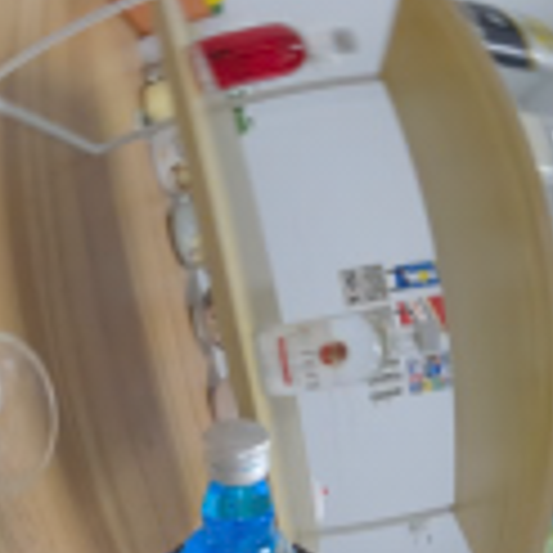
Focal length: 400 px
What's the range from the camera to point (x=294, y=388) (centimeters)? Around 19.8 centimeters.
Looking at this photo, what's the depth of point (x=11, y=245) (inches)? Around 9.3 inches.
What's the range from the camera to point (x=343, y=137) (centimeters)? Around 203.6 centimeters.
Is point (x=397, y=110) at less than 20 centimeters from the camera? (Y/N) N.
